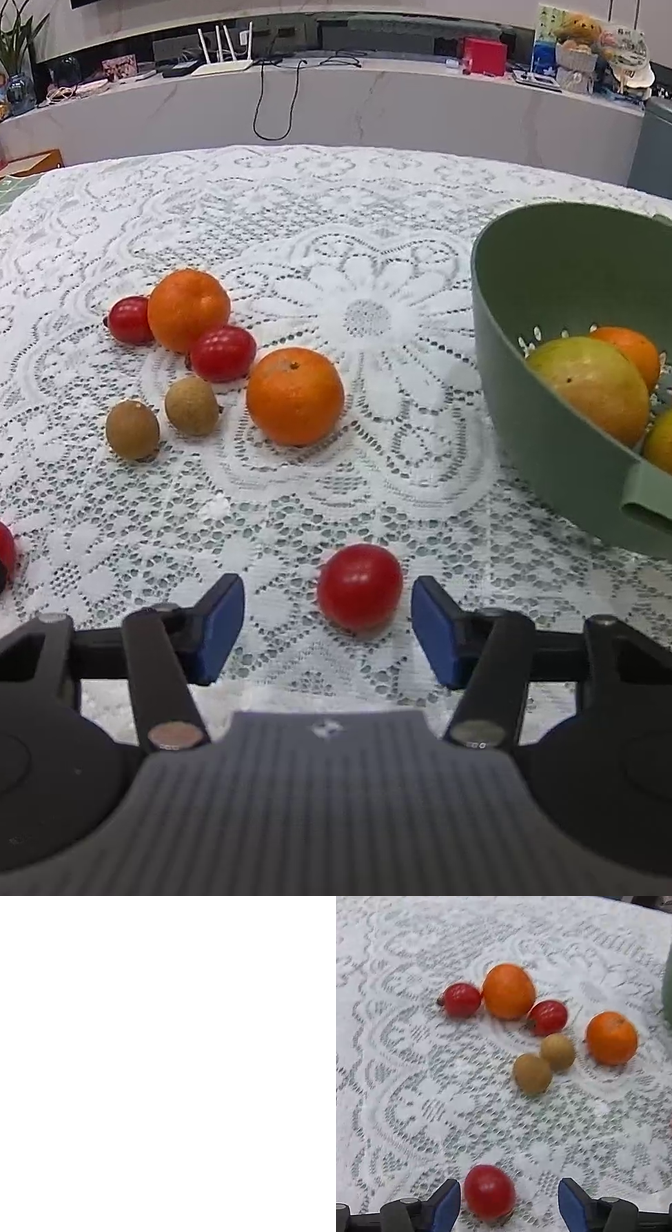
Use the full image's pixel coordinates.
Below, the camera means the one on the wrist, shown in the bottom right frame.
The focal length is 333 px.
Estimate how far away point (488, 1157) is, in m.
0.207
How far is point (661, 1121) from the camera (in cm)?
24.8
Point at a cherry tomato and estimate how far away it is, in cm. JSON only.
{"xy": [488, 1198], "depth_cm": 16.5}
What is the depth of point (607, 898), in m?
1.419
